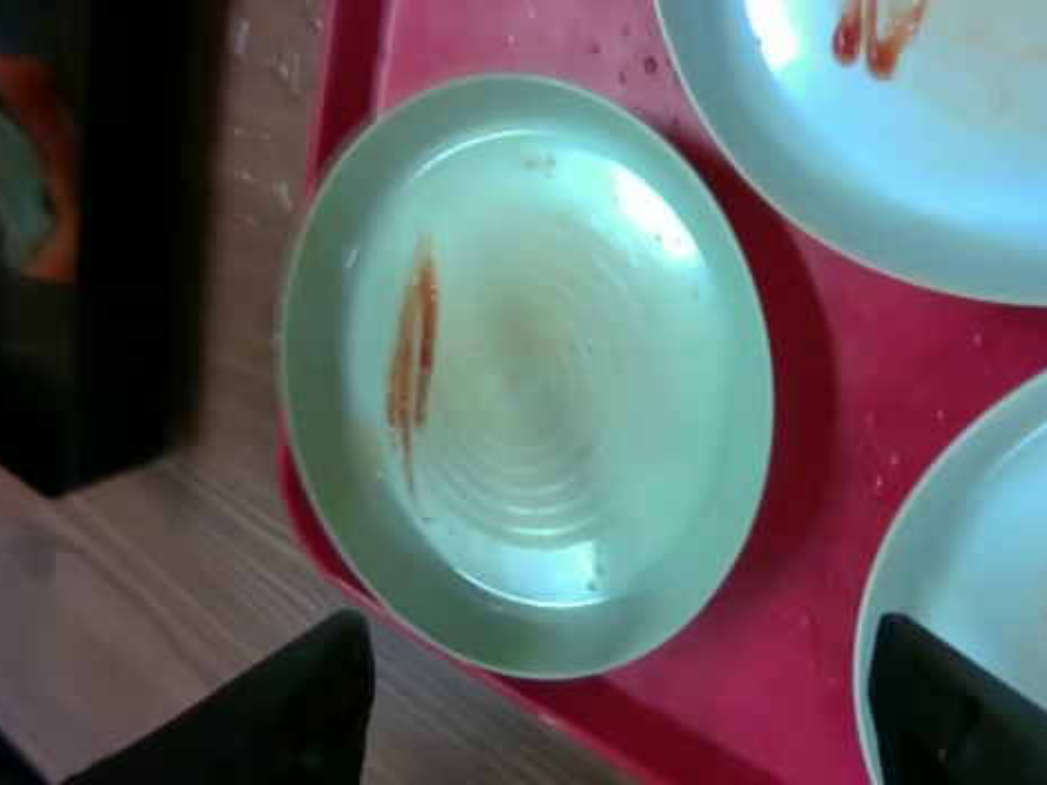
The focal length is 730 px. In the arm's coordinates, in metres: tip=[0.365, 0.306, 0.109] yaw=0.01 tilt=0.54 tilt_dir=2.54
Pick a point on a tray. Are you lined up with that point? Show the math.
Tray: at (807, 431)
Spot straight below the gripper: (811, 460)
Error right in the picture ≈ -0.001 m
Error up in the picture ≈ 0.008 m
Picture right, in the arm's axes = (cos(yaw), sin(yaw)) = (cos(0.01), sin(0.01)) = (1.000, 0.010)
Picture up, in the arm's axes = (-sin(yaw), cos(yaw)) = (-0.010, 1.000)
Move = error right × picture right + error up × picture up = -0.001 × (1.000, 0.010) + 0.008 × (-0.010, 1.000) = (-0.001, 0.008) m
Goal = tip + move = (0.365, 0.306) + (-0.001, 0.008) = (0.364, 0.314) m
Distance to move = √((-0.001)² + 0.008²) = 0.008 m
Lined up (within 0.02 m)? 0.008 < 0.02, so yes
